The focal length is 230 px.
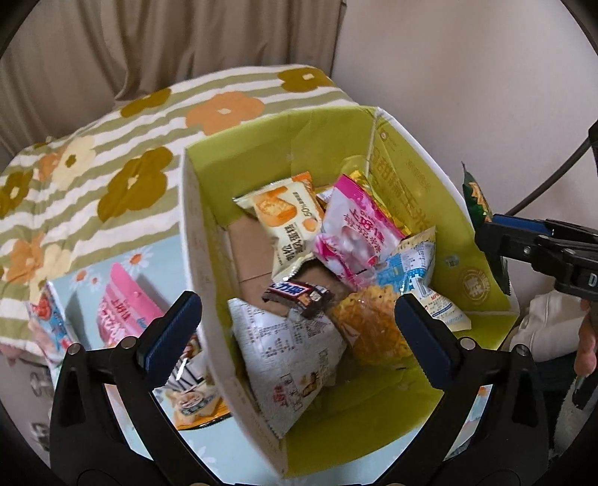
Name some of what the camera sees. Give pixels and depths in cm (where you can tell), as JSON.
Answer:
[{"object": "pink packet", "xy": [120, 307], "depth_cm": 18.0}, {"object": "light blue table", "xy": [123, 262]}, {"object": "brown chocolate bar", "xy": [297, 294], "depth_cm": 21.4}, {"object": "green cardboard box", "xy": [407, 161], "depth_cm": 24.4}]

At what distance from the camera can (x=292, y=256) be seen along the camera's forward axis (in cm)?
23.8

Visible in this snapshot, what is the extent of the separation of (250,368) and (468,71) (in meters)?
0.860

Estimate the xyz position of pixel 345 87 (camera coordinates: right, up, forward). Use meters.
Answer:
(0.251, 0.768, 1.071)

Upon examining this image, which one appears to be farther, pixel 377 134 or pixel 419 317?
pixel 377 134

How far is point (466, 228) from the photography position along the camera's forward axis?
188mm

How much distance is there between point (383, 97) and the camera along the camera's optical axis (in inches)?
33.52

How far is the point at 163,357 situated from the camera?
0.213 feet

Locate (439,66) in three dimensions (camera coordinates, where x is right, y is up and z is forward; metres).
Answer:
(0.473, 0.547, 0.526)

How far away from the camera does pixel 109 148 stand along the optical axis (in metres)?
0.630

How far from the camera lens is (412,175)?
0.245 meters

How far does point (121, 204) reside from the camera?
51.3cm

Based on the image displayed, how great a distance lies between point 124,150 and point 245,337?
0.850 m

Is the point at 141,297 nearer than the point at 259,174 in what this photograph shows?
Yes

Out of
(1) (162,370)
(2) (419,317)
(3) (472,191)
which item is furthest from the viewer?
(3) (472,191)

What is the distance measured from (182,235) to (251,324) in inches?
3.36

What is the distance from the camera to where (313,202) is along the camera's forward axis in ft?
0.860

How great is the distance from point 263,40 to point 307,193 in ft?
3.953
